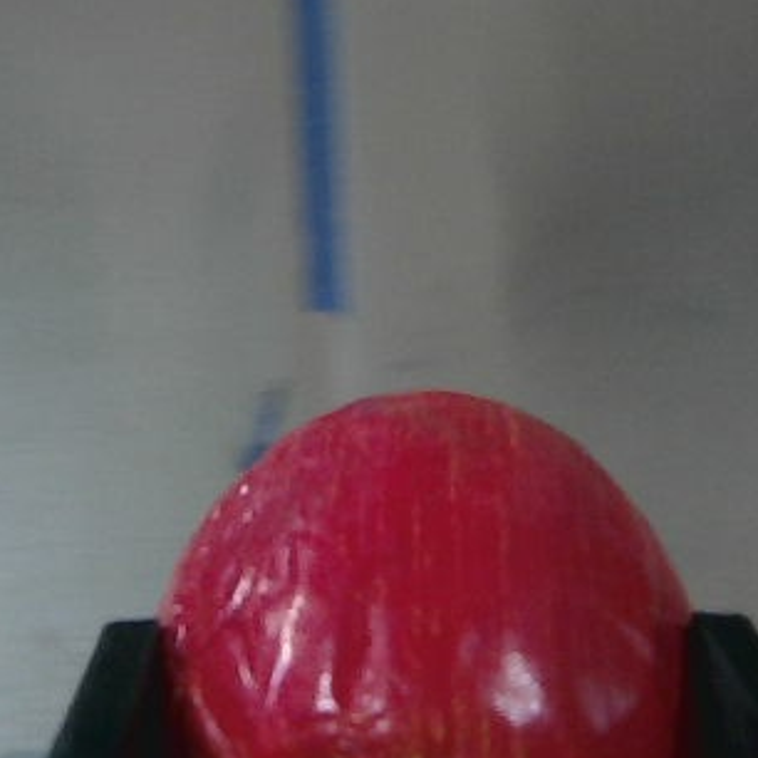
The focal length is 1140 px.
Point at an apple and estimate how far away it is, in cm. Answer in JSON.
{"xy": [422, 618], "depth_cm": 13.4}
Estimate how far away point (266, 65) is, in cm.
28.1
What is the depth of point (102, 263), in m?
0.29
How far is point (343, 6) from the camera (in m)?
0.28
